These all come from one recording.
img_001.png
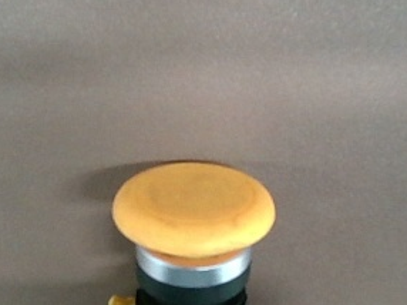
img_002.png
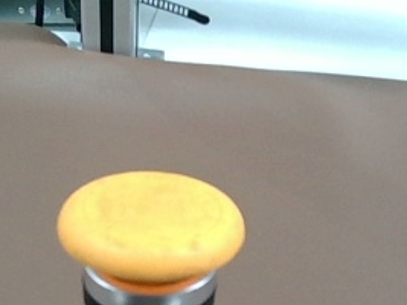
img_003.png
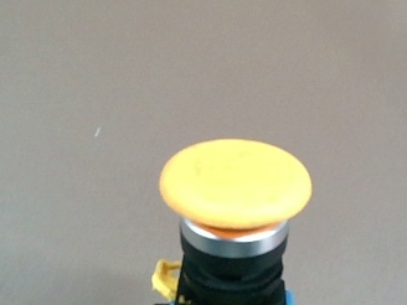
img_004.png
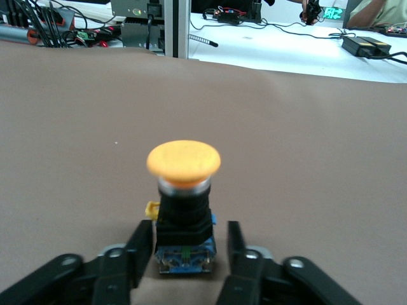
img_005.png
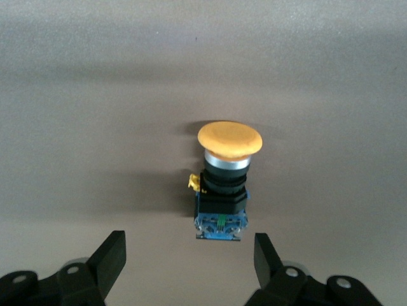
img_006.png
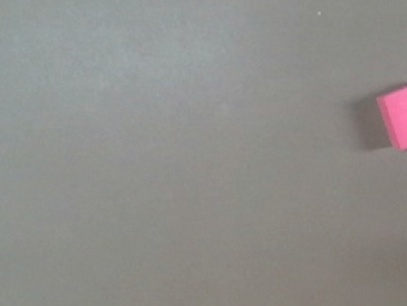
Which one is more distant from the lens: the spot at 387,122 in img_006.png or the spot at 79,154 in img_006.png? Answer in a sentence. The spot at 79,154 in img_006.png is the more distant one.
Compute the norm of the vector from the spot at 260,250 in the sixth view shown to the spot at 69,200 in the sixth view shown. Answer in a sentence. That's roughly 9.4 inches.
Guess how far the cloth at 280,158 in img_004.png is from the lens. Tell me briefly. About 10.2 inches from the camera.
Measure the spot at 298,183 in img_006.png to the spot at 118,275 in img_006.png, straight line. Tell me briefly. Roughly 9.9 inches.
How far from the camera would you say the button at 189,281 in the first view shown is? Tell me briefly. 5.0 inches, roughly.
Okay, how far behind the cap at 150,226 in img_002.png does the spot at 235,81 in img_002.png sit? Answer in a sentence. The spot at 235,81 in img_002.png is 13.3 inches farther back.
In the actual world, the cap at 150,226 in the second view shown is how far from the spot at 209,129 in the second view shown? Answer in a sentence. They're about 10.9 inches apart.
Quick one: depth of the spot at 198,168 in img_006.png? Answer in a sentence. That's 25.8 inches.
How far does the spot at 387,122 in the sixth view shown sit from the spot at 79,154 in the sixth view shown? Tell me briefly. Around 14.2 inches.
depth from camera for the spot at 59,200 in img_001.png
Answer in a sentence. That's 5.9 inches.
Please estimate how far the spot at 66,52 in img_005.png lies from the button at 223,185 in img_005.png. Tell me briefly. 4.8 inches
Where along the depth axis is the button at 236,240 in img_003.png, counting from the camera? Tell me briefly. Estimated at 4.9 inches.
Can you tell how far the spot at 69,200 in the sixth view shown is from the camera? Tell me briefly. Depth: 27.2 inches.
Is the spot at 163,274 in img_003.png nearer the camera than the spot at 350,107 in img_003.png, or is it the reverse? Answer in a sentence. It looks like the spot at 163,274 in img_003.png is nearer.
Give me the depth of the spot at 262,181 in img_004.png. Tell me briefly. About 9.1 inches from the camera.
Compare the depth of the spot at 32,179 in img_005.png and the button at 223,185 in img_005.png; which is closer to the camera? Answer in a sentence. The button at 223,185 in img_005.png is closer to the camera.
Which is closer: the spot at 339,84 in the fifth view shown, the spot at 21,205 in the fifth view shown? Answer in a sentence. That would be the spot at 339,84 in the fifth view shown.
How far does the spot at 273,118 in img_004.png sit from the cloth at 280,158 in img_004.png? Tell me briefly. Roughly 3.5 inches.
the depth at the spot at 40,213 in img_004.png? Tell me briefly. About 7.2 inches.
